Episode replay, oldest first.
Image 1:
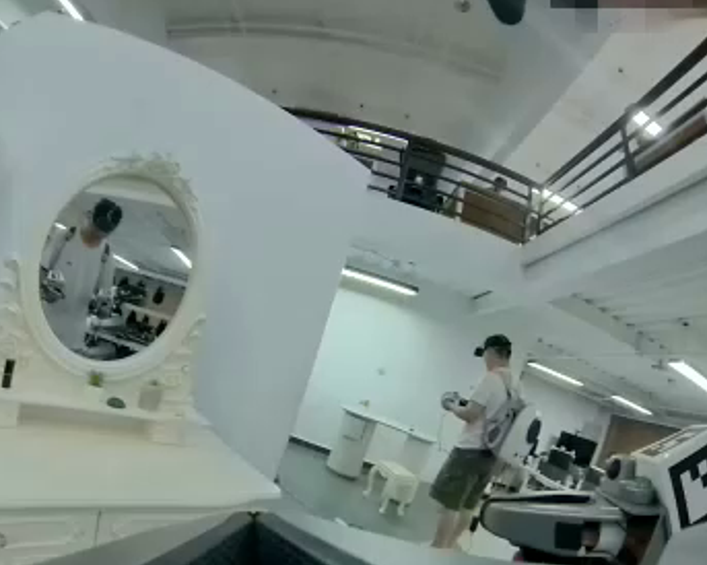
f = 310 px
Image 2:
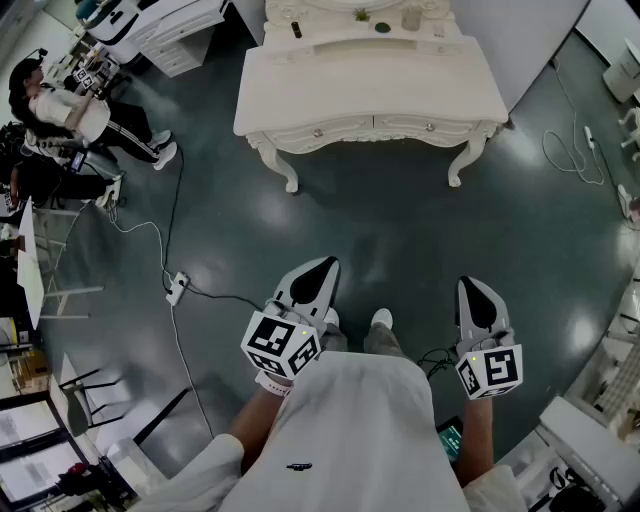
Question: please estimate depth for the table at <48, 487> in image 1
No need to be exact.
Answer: around 297 millimeters

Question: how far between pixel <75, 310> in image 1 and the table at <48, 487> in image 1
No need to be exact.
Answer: around 523 millimeters

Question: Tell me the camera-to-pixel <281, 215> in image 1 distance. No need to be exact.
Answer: around 1316 millimeters

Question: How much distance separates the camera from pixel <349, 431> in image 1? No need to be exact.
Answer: around 3302 millimeters

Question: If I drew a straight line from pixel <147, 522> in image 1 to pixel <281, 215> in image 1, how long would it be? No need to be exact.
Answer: around 1196 millimeters

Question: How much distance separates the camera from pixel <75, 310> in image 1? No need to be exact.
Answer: around 648 millimeters

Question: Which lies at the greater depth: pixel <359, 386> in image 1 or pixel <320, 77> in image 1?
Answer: pixel <320, 77> in image 1

